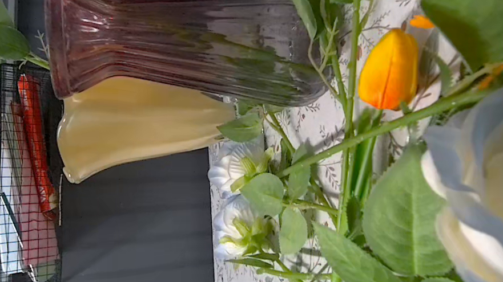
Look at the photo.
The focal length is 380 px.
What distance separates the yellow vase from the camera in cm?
43 cm
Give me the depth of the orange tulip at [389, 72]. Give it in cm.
23 cm
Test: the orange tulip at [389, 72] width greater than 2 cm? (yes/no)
yes
